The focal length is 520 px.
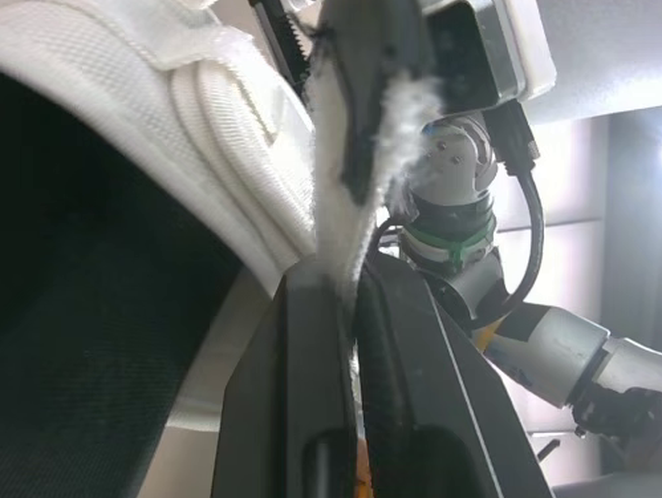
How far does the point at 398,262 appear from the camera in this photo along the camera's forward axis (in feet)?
0.258

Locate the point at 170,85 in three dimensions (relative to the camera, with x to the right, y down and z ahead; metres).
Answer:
(-0.030, -0.030, 0.095)

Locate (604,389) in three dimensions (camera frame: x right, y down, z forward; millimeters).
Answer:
(179, 93, 353)

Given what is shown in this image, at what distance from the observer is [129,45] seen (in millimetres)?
95

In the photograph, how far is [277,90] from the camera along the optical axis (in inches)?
4.37

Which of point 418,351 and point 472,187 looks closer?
point 418,351

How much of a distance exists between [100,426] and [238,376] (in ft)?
0.210

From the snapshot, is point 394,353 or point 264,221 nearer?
point 394,353

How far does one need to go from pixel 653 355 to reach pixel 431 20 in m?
0.288

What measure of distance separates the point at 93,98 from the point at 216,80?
0.86 inches

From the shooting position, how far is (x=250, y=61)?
103 millimetres

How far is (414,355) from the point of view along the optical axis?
0.211ft

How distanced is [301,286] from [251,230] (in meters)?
0.028

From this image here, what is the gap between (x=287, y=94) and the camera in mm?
116

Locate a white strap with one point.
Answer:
(332, 199)

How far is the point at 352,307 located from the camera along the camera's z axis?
0.246ft

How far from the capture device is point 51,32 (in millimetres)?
88

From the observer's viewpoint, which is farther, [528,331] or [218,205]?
[528,331]
